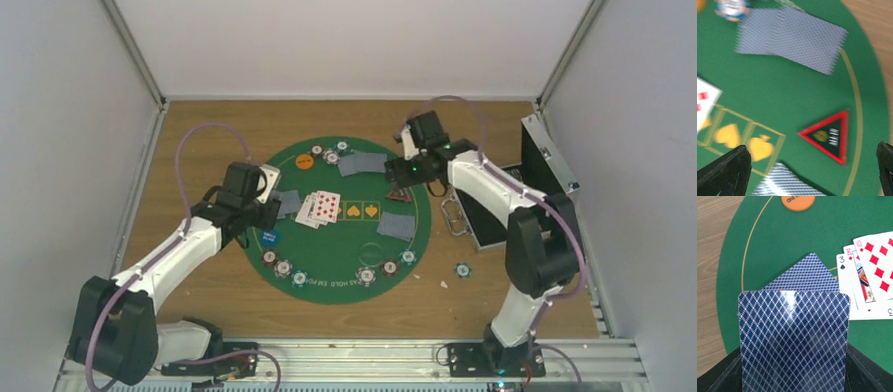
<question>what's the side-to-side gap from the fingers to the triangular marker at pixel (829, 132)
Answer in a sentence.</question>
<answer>The lateral shift required before the jaws line up with the triangular marker at pixel (829, 132) is 1.9 cm to the right.</answer>
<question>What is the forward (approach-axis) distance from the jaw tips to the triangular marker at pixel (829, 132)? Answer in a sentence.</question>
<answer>Along the gripper's pointing direction, the triangular marker at pixel (829, 132) lies ahead of the fingertips by 7.5 cm.</answer>
